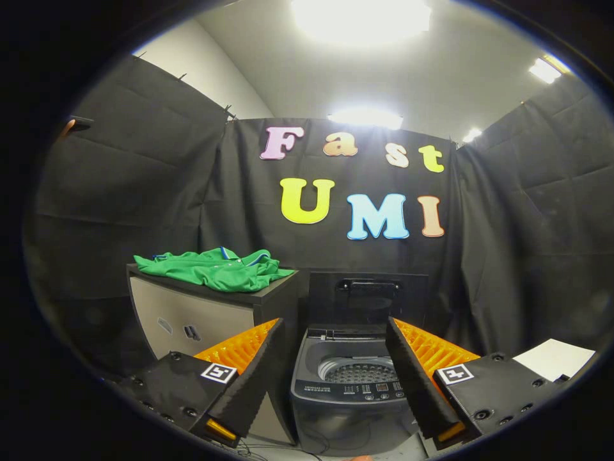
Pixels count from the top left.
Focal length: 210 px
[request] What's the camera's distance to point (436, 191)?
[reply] 1202 mm
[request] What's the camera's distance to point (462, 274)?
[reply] 902 mm
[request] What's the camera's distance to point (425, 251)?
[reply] 1121 mm
